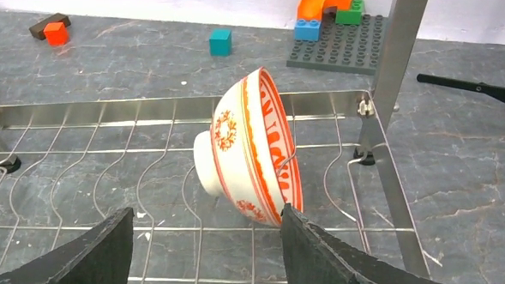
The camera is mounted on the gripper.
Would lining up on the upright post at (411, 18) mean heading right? yes
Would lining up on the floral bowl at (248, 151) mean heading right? yes
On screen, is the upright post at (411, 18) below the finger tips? no
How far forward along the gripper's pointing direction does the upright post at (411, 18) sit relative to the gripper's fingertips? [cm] 16.2 centimeters
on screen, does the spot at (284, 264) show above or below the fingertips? below
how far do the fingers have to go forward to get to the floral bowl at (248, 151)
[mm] 65 millimeters
